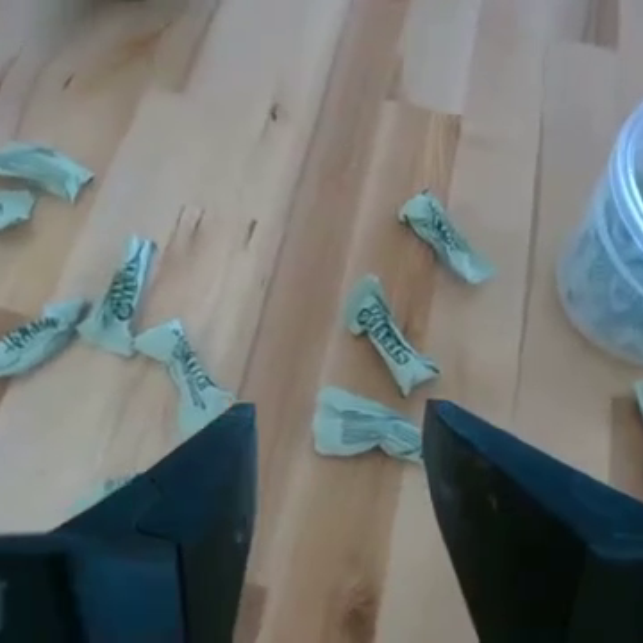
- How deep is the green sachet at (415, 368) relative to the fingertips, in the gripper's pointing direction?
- roughly 13.6 cm
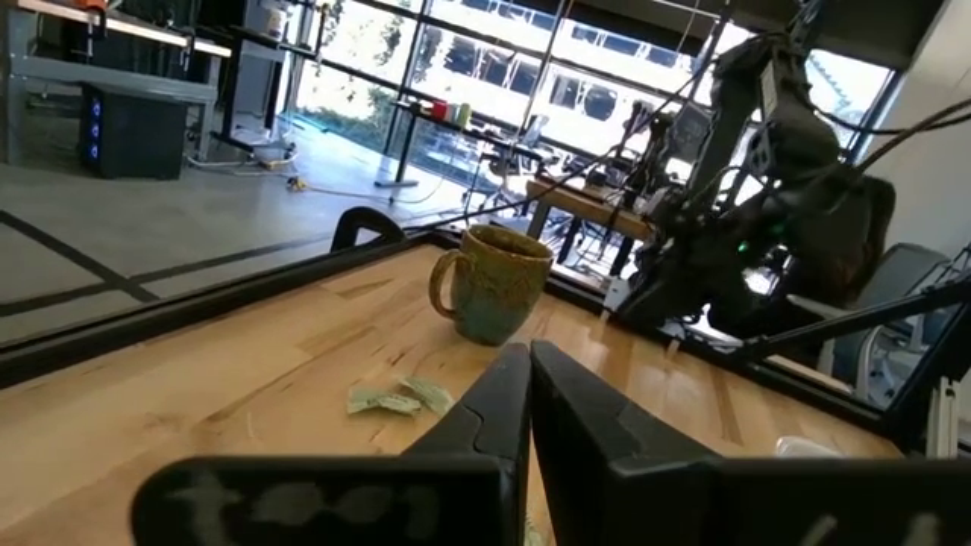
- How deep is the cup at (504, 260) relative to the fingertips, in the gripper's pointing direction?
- roughly 37.3 cm
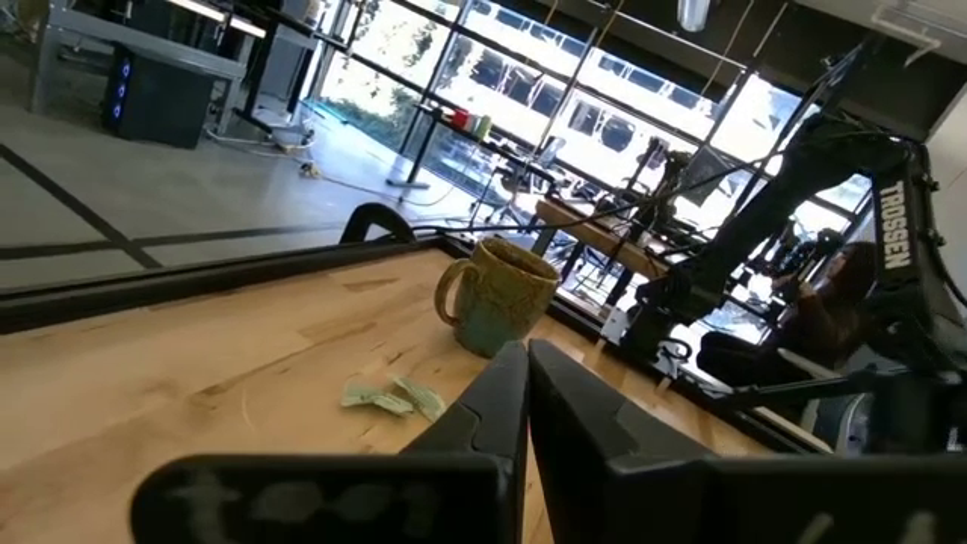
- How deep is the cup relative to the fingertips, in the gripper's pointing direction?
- roughly 37.1 cm
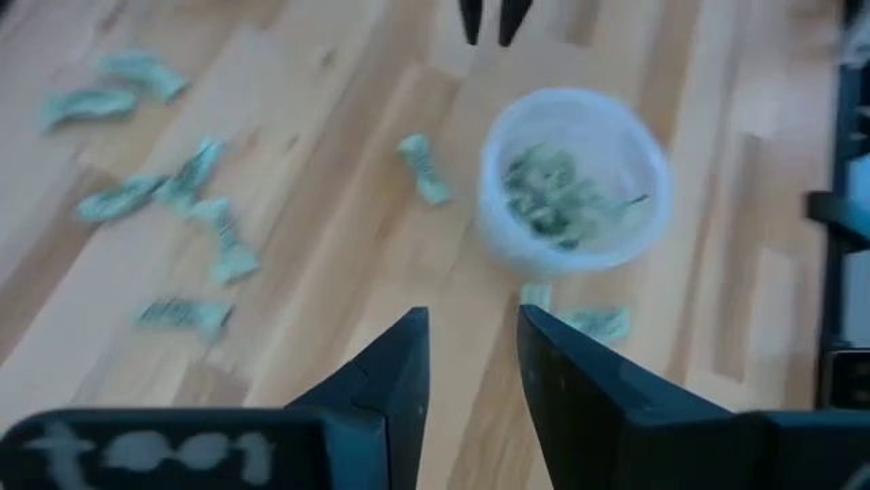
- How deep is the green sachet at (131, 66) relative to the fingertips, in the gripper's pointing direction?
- roughly 23.1 cm
